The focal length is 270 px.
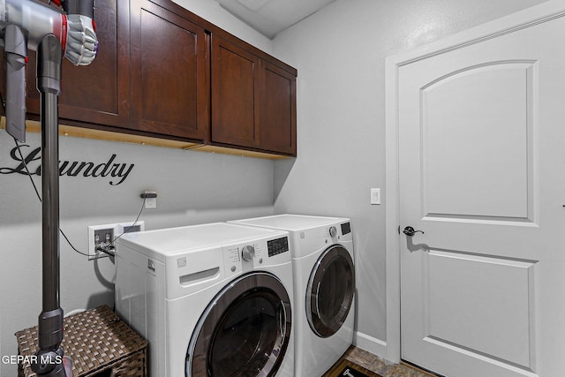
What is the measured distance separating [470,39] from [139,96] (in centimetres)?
188

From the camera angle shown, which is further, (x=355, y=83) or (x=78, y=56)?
(x=355, y=83)

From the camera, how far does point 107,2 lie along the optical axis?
49.3 inches

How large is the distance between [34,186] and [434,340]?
96.2 inches

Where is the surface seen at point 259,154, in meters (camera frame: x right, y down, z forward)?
(-0.19, -0.28, 2.20)

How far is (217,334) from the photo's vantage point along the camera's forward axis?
3.66ft

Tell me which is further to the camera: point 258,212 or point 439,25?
point 258,212

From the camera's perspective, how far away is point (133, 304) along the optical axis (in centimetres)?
122

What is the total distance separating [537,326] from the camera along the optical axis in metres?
1.39

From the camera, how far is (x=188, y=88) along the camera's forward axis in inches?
61.9

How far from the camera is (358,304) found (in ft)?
6.64

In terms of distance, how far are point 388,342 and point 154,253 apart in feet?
5.50

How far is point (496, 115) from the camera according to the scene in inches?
58.6

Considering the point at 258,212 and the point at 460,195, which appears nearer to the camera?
the point at 460,195

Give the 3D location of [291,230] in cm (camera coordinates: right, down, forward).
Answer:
(5, 24, 150)

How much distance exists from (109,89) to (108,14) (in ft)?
1.14

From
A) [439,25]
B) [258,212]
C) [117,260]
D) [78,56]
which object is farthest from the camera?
[258,212]

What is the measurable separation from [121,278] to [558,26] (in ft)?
8.32

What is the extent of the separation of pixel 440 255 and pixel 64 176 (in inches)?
87.6

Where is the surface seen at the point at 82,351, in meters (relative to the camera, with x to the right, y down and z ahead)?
(-0.80, 0.65, 1.06)

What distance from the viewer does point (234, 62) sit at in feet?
5.99

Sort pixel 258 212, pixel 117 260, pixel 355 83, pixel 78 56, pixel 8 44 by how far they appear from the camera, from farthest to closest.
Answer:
pixel 258 212
pixel 355 83
pixel 117 260
pixel 78 56
pixel 8 44

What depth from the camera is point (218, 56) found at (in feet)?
5.67
